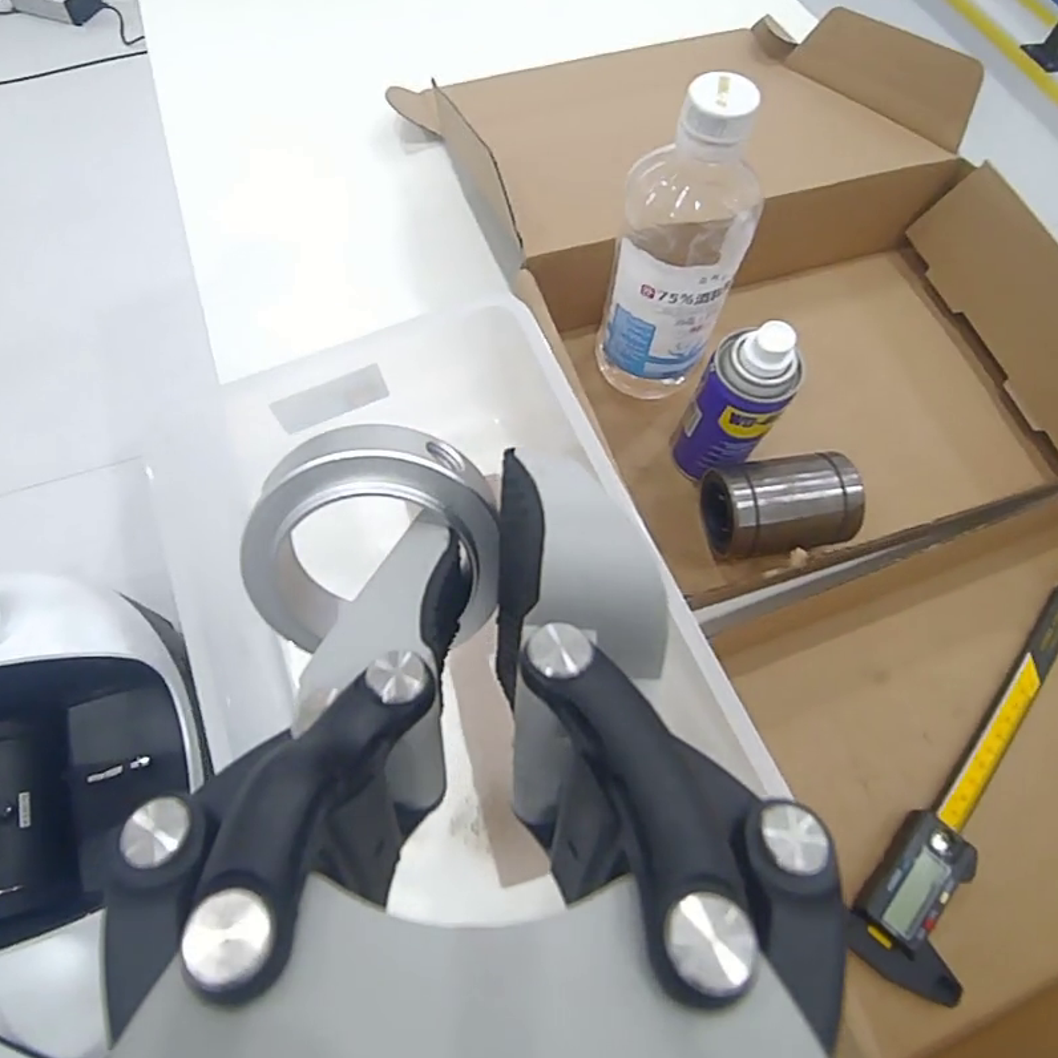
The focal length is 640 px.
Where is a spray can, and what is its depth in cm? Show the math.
Location: (752, 376)
Edge pixels: (700, 379), (774, 421)
Size in the image = √((774 − 700)² + (421 − 379)²) = 85 px
True size ≈ 4.1 cm
Depth = focal length × true size ÷ size in the image = 640 × 4.1 ÷ 85 = 30.9 cm
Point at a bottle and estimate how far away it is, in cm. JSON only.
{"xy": [693, 196], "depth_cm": 28.2}
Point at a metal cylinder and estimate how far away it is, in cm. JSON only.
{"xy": [776, 503], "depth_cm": 32.8}
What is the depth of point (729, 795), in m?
0.076
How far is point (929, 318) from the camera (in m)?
0.428
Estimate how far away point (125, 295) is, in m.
1.364
